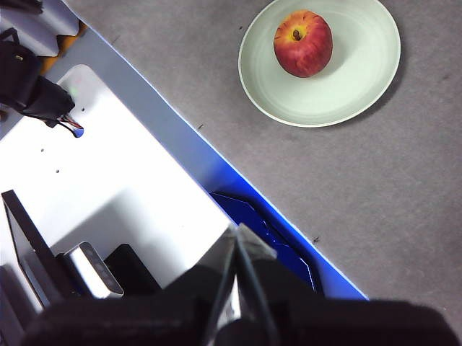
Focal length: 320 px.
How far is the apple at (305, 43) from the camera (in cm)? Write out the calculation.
Actual size: about 6.8 cm
Edges: (273, 43), (332, 43)
Apparent size = 332 - 273 = 59 px
Distance from the camera = focal length * actual size / apparent size = 320 * 6.8 / 59 = 36.9 cm
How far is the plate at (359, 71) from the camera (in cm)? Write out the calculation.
Actual size: about 20.1 cm
Edges: (238, 63), (398, 63)
Apparent size = 398 - 238 = 160 px
Distance from the camera = focal length * actual size / apparent size = 320 * 20.1 / 160 = 40.2 cm
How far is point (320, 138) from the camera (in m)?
0.41
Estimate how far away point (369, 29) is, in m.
0.42
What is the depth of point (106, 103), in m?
0.51
